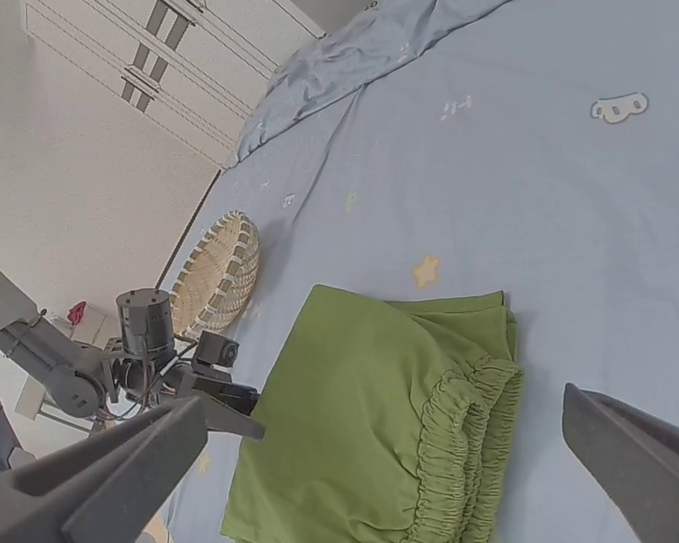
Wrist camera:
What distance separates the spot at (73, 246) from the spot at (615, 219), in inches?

It comes to 145.3 inches.

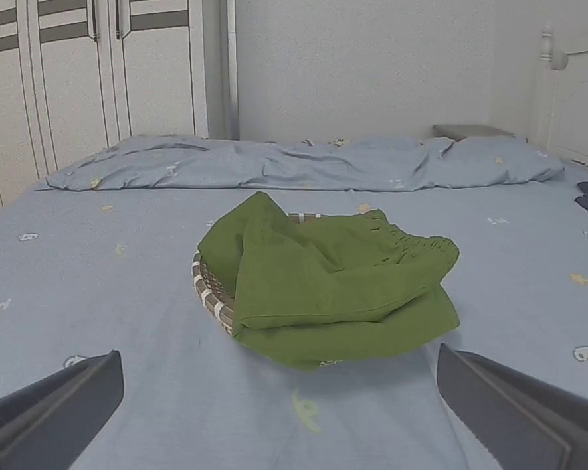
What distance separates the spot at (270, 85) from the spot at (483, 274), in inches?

It comes to 61.9 inches.

